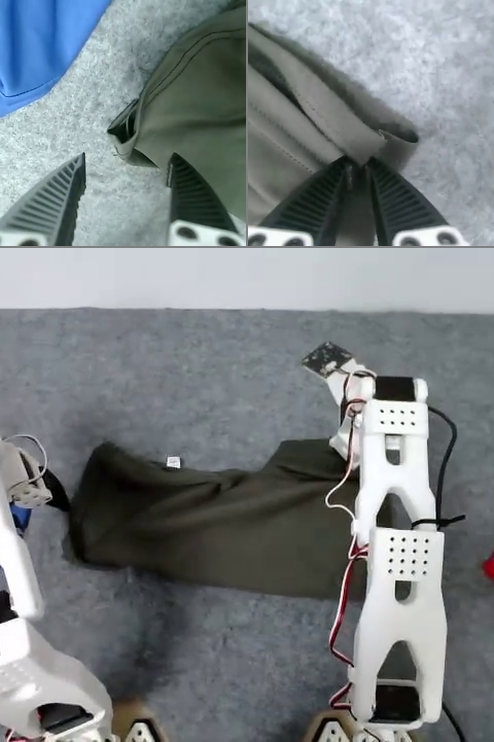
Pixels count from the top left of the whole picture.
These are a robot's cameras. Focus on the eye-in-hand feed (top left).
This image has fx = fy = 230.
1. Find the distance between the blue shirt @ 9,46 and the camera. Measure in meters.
0.142 m.
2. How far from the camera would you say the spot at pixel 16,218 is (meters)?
0.080 m.
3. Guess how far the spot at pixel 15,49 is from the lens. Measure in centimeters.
14.4 cm.
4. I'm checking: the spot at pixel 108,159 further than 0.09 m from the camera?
Yes.
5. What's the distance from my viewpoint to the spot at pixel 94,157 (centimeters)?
19.9 cm.
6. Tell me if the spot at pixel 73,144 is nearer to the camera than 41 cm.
Yes.
